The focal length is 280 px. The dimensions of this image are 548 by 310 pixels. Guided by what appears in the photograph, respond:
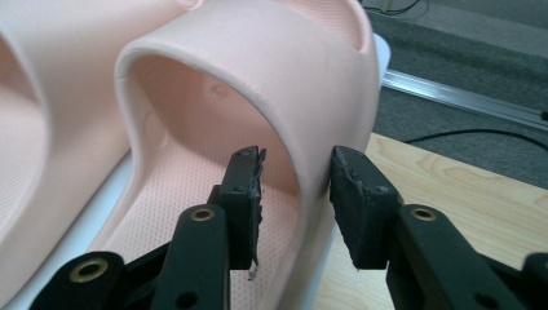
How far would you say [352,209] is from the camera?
82mm

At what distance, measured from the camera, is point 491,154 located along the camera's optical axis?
3.316 feet

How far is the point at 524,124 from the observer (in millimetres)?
1048

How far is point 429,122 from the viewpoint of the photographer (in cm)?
107.8

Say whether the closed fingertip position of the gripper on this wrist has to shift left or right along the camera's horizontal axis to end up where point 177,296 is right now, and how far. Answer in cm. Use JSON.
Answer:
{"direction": "left", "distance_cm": 2.5}

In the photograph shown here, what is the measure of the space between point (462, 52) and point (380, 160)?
1.19 meters

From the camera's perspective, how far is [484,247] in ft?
0.94

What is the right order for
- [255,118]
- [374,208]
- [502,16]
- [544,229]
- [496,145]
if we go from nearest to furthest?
1. [374,208]
2. [255,118]
3. [544,229]
4. [496,145]
5. [502,16]

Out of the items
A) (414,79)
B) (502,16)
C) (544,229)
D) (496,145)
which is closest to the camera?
(544,229)

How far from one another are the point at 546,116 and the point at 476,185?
3.599 feet

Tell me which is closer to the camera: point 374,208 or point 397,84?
point 374,208

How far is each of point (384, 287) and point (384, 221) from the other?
0.25m

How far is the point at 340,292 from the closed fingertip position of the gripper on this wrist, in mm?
222

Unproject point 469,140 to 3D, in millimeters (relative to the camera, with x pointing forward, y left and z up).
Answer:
(1037, -730, 54)

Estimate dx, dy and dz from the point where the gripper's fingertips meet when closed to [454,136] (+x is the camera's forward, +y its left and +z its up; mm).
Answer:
(935, -669, 76)

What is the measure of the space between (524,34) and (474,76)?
33.9 cm

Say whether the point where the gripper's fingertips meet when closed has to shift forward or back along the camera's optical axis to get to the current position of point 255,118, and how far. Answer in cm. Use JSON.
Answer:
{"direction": "forward", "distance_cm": 8.4}

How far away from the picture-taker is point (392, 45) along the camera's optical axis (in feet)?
4.08

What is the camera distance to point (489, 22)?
4.123 ft

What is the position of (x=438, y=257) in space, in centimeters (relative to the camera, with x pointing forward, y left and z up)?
(5.6, -3.3, -2.1)

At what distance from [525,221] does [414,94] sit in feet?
3.11

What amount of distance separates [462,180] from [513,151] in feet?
3.12

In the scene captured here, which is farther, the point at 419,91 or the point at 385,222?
the point at 419,91

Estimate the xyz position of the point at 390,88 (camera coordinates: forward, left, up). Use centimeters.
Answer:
(115.2, -48.3, 27.3)

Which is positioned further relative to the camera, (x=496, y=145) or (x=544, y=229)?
(x=496, y=145)

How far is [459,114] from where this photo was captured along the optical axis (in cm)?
108.3

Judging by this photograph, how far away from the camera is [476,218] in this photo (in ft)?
0.98
